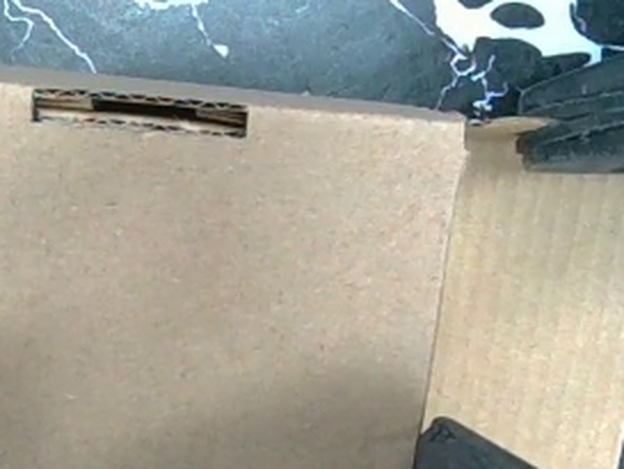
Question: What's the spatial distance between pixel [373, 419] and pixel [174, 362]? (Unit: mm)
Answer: 31mm

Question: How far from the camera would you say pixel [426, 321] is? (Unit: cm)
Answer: 14.8cm

